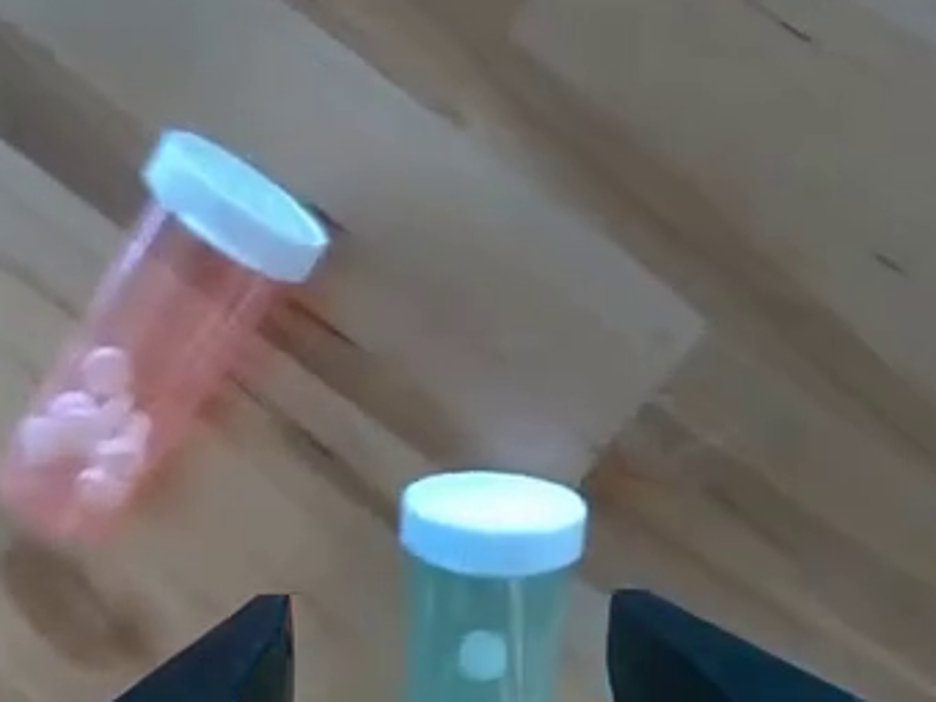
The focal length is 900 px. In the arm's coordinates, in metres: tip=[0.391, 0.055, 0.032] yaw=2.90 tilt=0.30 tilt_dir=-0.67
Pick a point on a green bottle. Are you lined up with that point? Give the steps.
Green bottle: pixel (480, 675)
Going straight down, the gripper lands at: (491, 581)
Error right in the image ≈ -0.003 m
Error up in the image ≈ -0.021 m
Image right, in the arm's axes = (cos(yaw), sin(yaw)) = (cos(2.90), sin(2.90)) = (-0.971, 0.239)
Image up, in the arm's axes = (-sin(yaw), cos(yaw)) = (-0.239, -0.971)
Move = error right * image right + error up * image up = -0.003 * (-0.971, 0.239) + (-0.021) * (-0.239, -0.971) = (0.008, 0.020) m
Goal = tip + move = (0.391, 0.055) + (0.008, 0.020) = (0.399, 0.075) m
Distance to move = sqrt(0.008^2 + 0.020^2) = 0.022 m
Lined up (within 0.02 m)? 0.022 >= 0.02, so no
